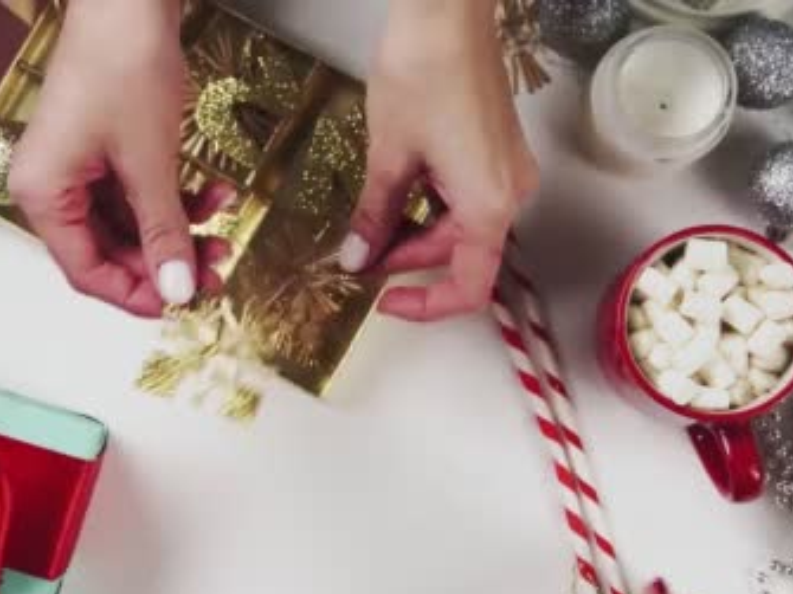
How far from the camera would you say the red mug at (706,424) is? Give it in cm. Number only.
92
